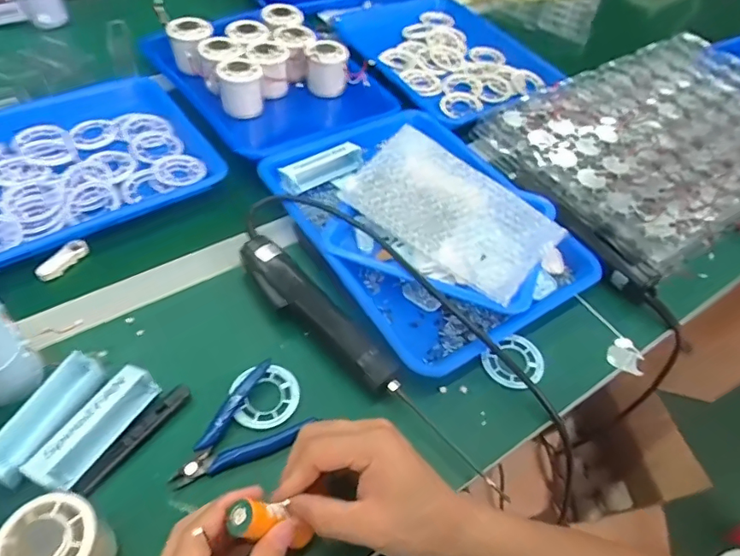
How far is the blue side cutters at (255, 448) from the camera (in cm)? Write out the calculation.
Edges: (271, 365), (168, 483)
Actual span parallel to the image plane ≈ 12.7 cm
Span in pixels = sqrt((271 - 168)^2 + (483 - 365)^2) = 157 px
Focal length ≈ 510 px
Distance = focal length * actual span / span in pixels = 510 * 12.7 / 157 = 41.3 cm
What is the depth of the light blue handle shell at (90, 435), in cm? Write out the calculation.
Edges: (38, 485), (150, 375)
Actual span parallel to the image plane ≈ 12.3 cm
Span in pixels = sqrt((150 - 38)^2 + (485 - 375)^2) = 157 px
Distance = focal length * actual span / span in pixels = 510 * 12.3 / 157 = 40.0 cm
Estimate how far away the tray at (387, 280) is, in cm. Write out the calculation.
Edges: (355, 126), (516, 333)
Actual span parallel to the image plane ≈ 29.1 cm
Span in pixels = sqrt((516 - 355)^2 + (333 - 126)^2) = 262 px
Distance = focal length * actual span / span in pixels = 510 * 29.1 / 262 = 56.6 cm
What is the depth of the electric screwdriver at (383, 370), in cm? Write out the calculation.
Edges: (249, 239), (505, 500)
Actual span parallel to the image plane ≈ 33.1 cm
Span in pixels = sqrt((505 - 249)^2 + (500 - 239)^2) = 366 px
Distance = focal length * actual span / span in pixels = 510 * 33.1 / 366 = 46.1 cm
